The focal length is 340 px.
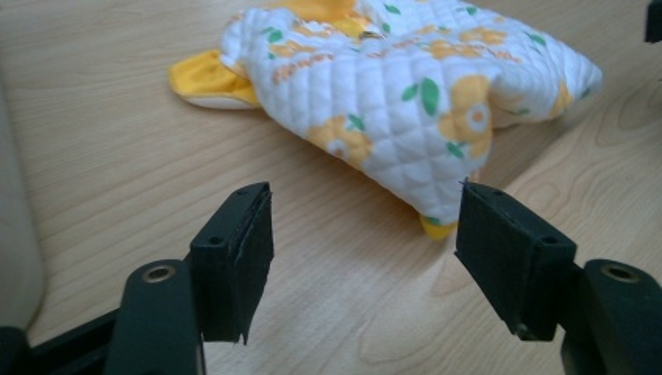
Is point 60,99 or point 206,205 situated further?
point 60,99

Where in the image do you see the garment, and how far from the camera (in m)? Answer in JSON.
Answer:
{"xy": [406, 86], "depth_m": 0.132}

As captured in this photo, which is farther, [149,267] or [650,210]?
[650,210]

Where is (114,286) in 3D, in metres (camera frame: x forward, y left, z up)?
(0.143, 0.092, -0.042)

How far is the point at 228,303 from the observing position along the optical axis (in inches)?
2.79

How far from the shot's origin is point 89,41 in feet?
0.768

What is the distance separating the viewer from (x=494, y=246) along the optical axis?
83mm

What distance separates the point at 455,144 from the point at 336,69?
5.9 centimetres

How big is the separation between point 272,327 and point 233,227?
0.079 metres

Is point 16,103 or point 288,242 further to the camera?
point 16,103

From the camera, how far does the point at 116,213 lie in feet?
0.530

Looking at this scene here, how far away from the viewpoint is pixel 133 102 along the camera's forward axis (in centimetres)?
20.4

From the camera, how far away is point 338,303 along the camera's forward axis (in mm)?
145

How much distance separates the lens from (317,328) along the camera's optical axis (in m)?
0.138

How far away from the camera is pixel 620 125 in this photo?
0.722 feet

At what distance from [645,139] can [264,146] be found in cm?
23.9

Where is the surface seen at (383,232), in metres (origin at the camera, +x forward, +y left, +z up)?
(0.165, -0.025, -0.021)

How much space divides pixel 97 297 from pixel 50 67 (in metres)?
0.167
